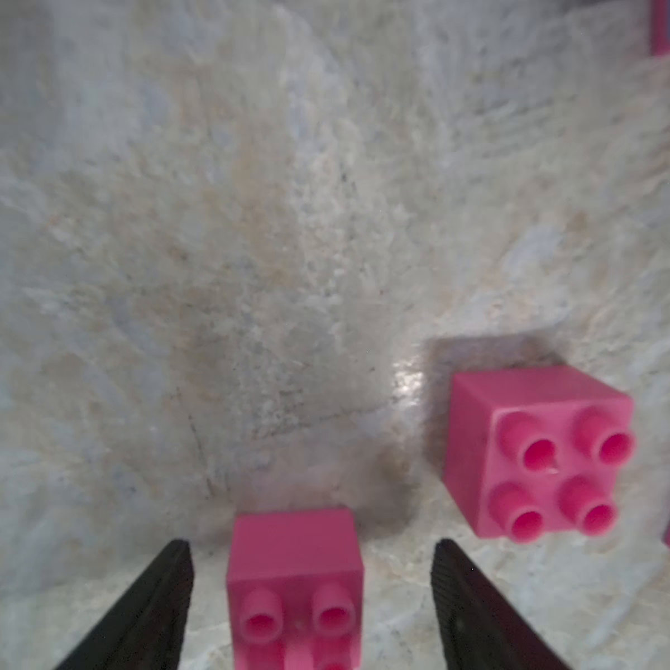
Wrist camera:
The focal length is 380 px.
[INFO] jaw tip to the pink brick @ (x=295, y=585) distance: 0.5 in.
